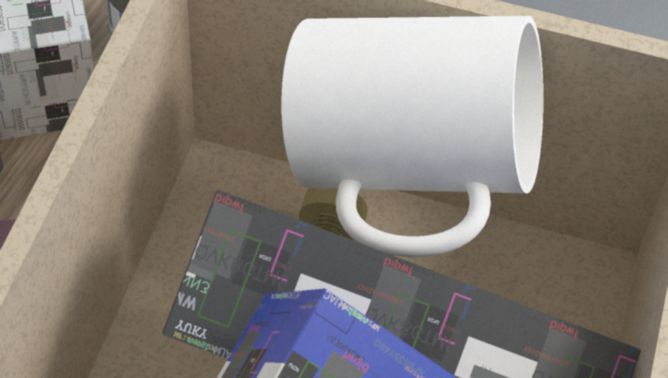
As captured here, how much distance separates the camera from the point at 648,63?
739 mm

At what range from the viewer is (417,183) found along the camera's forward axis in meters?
0.714

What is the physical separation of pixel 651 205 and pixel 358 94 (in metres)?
0.219

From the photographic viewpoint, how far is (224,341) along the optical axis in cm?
66.9

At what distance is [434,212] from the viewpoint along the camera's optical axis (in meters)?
0.876

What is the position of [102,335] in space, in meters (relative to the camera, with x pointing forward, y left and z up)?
(0.809, 0.128, -0.081)

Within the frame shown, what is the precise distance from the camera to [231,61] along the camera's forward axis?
0.832 metres

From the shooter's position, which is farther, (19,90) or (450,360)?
(19,90)

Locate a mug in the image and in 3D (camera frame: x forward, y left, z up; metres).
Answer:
(414, 114), at (0.688, -0.038, 0.035)

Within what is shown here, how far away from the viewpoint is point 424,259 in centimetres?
85.6

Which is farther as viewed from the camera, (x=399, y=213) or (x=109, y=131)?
(x=399, y=213)

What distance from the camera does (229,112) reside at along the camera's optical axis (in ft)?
2.856

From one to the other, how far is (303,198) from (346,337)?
0.303 meters

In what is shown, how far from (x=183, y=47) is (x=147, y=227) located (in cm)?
10.7

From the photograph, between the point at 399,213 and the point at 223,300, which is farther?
the point at 399,213

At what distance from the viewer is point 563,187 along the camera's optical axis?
836 mm

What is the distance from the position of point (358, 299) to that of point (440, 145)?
0.272 feet

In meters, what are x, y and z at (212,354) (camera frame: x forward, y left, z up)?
(0.813, 0.068, -0.092)
